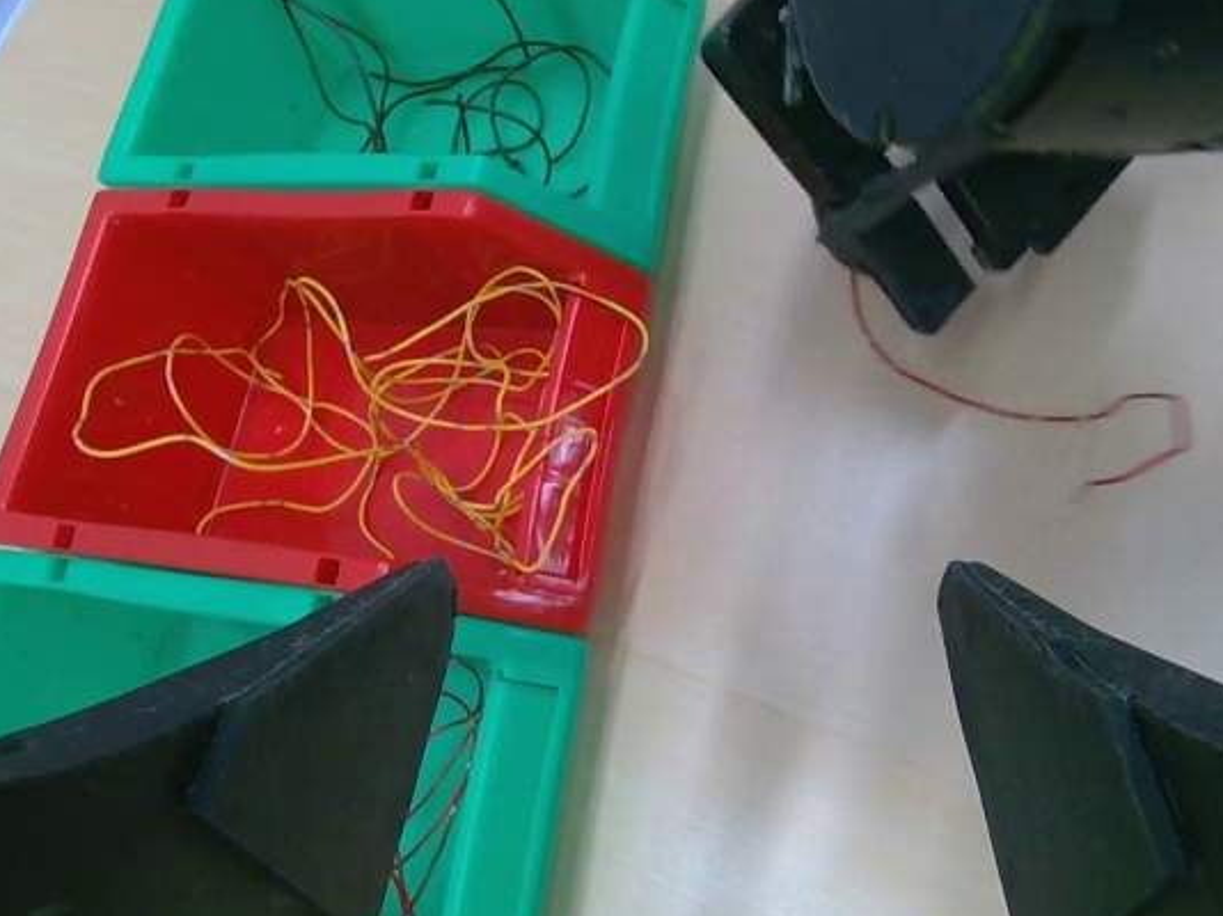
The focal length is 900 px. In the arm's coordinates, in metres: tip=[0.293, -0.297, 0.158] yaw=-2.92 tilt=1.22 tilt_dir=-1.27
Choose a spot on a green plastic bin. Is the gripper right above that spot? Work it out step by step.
Green plastic bin: pixel (85, 628)
Where the gripper would land: (816, 672)
Gap right in the image ≈ -0.232 m
Gap up in the image ≈ 0.016 m
Image right, in the arm's axes = (cos(yaw), sin(yaw)) = (cos(-2.92), sin(-2.92)) = (-0.976, -0.220)
Image up, in the arm's axes = (-sin(yaw), cos(yaw)) = (0.220, -0.976)
Move = gap right * image right + gap up * image up = -0.232 * (-0.976, -0.220) + 0.016 * (0.220, -0.976) = (0.230, 0.035) m
New position = tip + move = (0.293, -0.297) + (0.230, 0.035) = (0.523, -0.262) m
Distance to move = sqrt(0.230^2 + 0.035^2) = 0.233 m
Lined up (within 0.02 m)? 0.233 >= 0.02, so no
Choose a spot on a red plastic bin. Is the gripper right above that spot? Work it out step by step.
Red plastic bin: pixel (170, 262)
Where the gripper would land: (816, 672)
Gap right in the image ≈ -0.208 m
Gap up in the image ≈ 0.138 m
Image right, in the arm's axes = (cos(yaw), sin(yaw)) = (cos(-2.92), sin(-2.92)) = (-0.976, -0.220)
Image up, in the arm's axes = (-sin(yaw), cos(yaw)) = (0.220, -0.976)
Move = gap right * image right + gap up * image up = -0.208 * (-0.976, -0.220) + 0.138 * (0.220, -0.976) = (0.233, -0.089) m
New position = tip + move = (0.293, -0.297) + (0.233, -0.089) = (0.526, -0.386) m
Distance to move = sqrt(0.233^2 + (-0.089)^2) = 0.249 m
Lined up (within 0.02 m)? 0.249 >= 0.02, so no
